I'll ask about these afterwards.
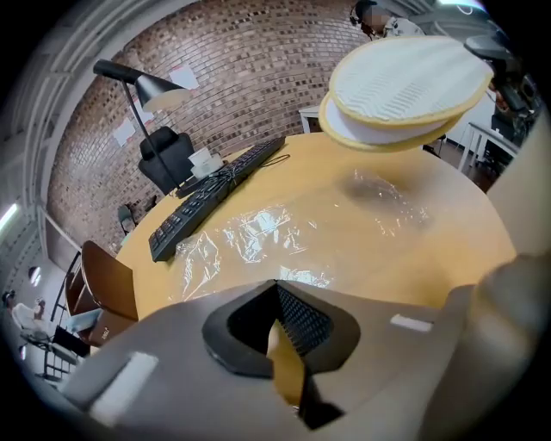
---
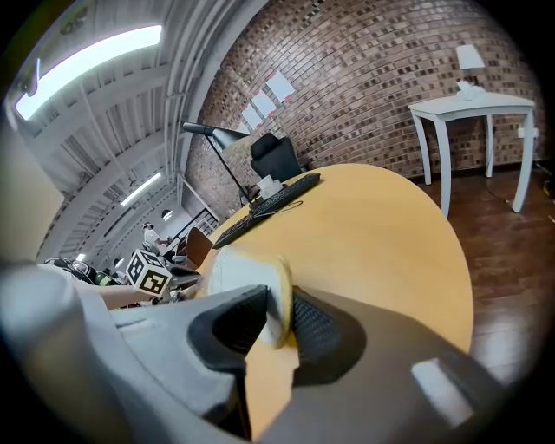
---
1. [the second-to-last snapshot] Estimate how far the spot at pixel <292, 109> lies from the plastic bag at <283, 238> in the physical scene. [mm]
Around 1614mm
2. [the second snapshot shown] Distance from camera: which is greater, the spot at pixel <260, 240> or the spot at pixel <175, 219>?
The spot at pixel <175, 219>
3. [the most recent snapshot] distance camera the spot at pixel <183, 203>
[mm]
Around 4406mm
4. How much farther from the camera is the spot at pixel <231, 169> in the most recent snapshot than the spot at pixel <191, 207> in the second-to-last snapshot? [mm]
2226mm
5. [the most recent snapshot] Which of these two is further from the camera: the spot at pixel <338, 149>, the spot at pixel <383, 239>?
The spot at pixel <338, 149>
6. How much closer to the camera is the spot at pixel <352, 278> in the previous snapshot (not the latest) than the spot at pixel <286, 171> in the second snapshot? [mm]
1275mm
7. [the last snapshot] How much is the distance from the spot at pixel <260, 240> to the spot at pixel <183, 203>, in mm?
Around 5512mm
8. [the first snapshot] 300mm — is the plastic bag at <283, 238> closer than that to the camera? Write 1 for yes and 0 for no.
1
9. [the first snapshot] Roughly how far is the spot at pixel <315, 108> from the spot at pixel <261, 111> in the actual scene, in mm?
Around 558mm
